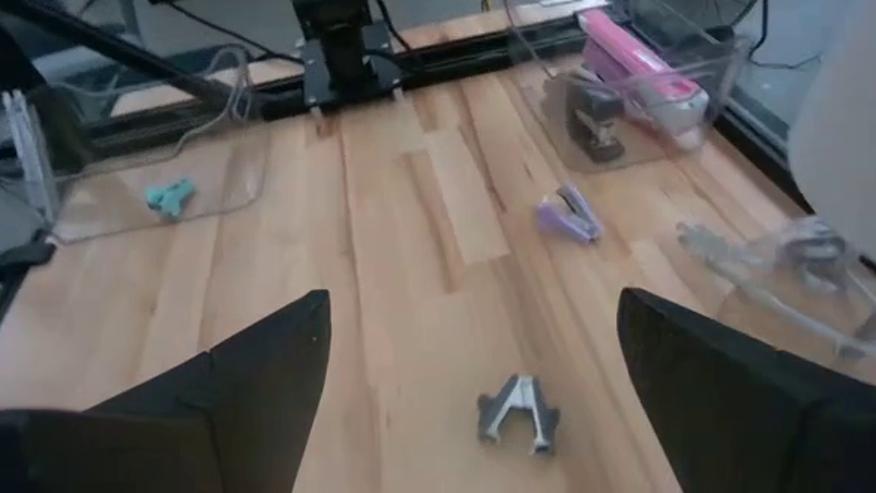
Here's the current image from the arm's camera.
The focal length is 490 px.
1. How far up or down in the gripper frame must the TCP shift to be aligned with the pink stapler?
0.7 centimeters up
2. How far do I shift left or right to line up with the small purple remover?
10.7 centimeters to the right
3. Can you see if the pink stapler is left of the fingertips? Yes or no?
No
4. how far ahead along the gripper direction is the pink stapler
Approx. 36.4 centimeters
